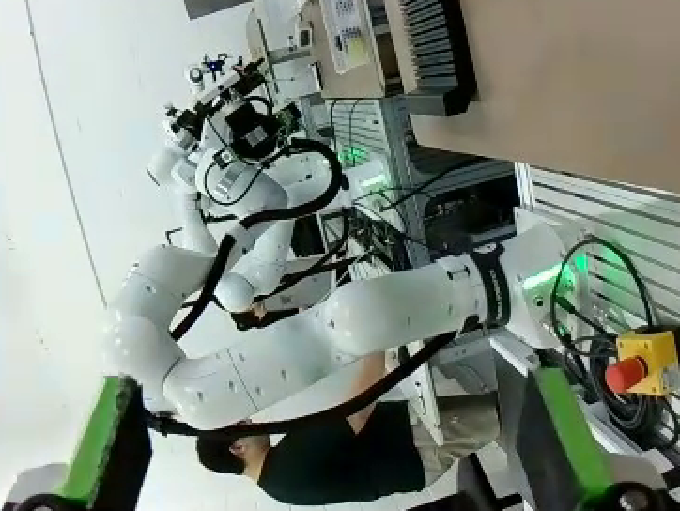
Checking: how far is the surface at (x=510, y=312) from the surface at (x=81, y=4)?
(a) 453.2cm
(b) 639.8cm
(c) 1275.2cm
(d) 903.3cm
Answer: a
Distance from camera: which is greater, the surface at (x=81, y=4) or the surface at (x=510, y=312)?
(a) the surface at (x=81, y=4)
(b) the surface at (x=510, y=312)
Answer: a
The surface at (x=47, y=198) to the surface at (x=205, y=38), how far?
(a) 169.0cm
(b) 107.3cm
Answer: a
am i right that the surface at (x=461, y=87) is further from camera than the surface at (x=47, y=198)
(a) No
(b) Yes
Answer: a
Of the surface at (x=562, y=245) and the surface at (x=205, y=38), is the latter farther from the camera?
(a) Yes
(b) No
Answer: a
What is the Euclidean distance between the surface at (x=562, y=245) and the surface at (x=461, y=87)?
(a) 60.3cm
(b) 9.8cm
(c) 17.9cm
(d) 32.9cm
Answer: d
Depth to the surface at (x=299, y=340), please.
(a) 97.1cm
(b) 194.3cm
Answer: a
